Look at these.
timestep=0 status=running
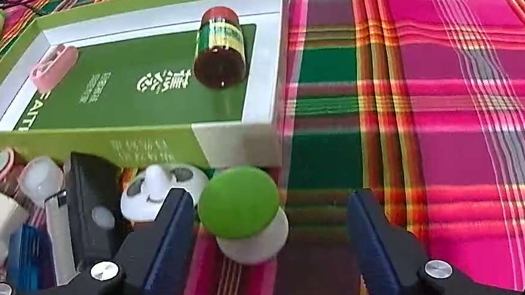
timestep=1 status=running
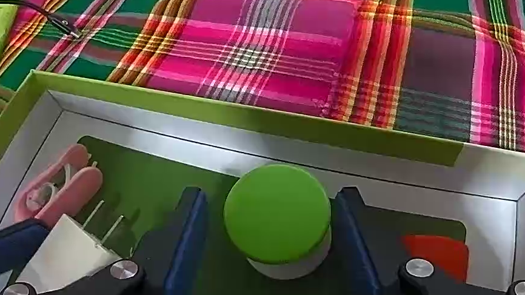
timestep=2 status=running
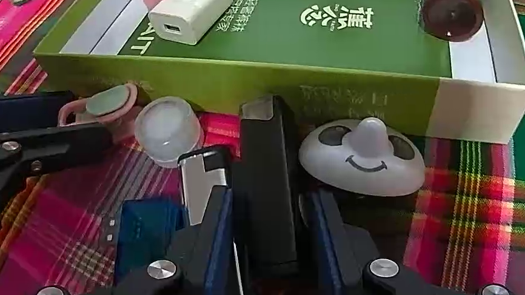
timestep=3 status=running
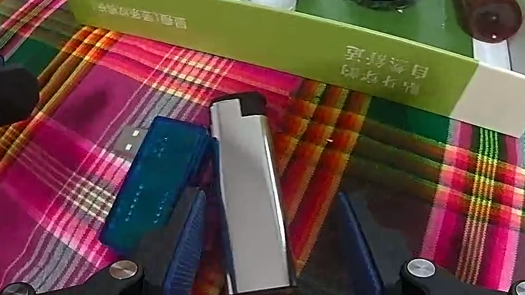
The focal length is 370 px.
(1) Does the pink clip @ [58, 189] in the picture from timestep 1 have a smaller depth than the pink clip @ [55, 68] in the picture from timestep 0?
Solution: yes
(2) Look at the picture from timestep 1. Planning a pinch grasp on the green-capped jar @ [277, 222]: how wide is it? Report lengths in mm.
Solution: 33 mm
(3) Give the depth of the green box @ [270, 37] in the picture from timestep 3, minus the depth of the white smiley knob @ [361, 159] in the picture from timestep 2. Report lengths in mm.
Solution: 32 mm
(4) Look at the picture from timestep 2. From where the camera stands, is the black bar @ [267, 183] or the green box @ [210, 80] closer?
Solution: the black bar
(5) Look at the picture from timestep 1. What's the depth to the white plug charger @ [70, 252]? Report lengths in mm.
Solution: 122 mm
